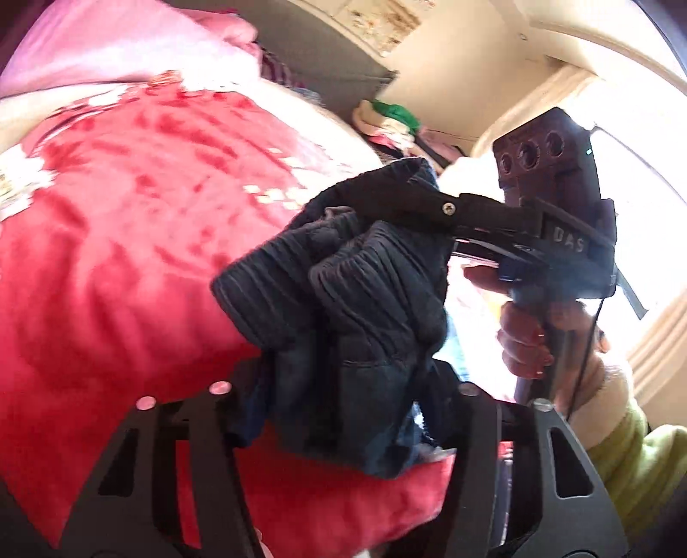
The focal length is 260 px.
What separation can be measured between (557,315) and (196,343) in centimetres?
21.9

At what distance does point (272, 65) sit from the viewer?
120.7cm

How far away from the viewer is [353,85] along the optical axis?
1.724 m

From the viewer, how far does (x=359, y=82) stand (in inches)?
67.74

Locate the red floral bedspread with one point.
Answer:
(107, 257)

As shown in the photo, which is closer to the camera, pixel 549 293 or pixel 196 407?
pixel 196 407

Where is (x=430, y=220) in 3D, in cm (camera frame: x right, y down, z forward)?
(3.4, -2.1, 9.7)

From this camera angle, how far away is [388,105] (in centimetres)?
167.3

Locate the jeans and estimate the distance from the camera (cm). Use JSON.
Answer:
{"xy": [365, 309], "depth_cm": 8.6}

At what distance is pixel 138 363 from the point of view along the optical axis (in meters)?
0.102

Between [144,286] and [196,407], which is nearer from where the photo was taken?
[196,407]

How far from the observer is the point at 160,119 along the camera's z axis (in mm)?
221

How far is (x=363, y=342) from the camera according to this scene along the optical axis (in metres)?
0.086

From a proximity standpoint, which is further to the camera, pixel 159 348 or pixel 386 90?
pixel 386 90

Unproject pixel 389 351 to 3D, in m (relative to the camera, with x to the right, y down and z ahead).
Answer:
(0.016, 0.026, 0.087)

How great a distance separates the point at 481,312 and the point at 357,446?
0.612m

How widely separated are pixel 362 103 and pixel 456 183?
3.277 ft

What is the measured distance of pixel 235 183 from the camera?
0.270m

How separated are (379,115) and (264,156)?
5.609 ft
